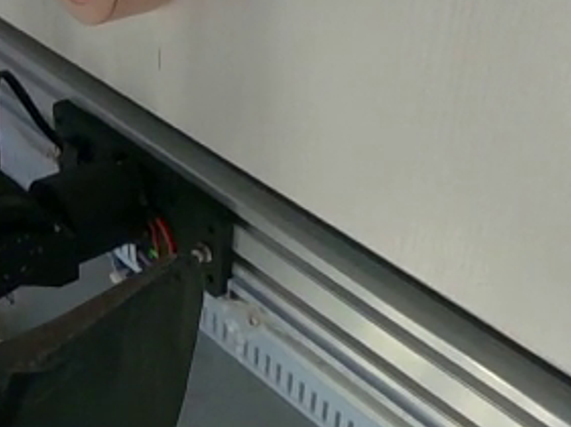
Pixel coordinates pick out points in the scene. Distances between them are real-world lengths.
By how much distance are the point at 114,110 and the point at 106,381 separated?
48.6 centimetres

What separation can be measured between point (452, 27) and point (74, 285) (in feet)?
1.65

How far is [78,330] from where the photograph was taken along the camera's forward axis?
0.11 meters

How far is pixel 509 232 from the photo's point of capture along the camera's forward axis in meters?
0.35

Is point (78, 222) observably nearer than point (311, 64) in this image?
No

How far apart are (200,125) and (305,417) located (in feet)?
0.67

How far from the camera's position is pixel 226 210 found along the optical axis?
1.691ft

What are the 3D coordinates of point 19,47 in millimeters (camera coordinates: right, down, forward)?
(-206, -132, 665)

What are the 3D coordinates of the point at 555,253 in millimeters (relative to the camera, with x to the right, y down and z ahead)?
(118, 18, 336)

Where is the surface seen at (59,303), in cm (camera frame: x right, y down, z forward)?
(-20.1, 8.1, 77.7)

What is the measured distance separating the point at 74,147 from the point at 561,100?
1.356ft

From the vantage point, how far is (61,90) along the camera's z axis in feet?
2.06

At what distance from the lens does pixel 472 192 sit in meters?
0.36

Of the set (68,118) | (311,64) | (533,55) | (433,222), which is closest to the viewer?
(533,55)

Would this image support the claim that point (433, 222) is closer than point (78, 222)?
Yes

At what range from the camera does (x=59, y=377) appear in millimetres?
100

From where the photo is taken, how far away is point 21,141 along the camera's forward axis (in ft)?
2.36

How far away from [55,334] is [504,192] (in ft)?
0.88

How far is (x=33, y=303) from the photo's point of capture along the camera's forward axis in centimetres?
81.8

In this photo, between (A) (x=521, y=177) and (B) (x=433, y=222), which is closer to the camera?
(A) (x=521, y=177)

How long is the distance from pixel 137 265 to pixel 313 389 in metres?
0.20

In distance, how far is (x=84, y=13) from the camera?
0.46 meters

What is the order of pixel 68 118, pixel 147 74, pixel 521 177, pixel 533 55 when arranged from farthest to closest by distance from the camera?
1. pixel 68 118
2. pixel 147 74
3. pixel 521 177
4. pixel 533 55
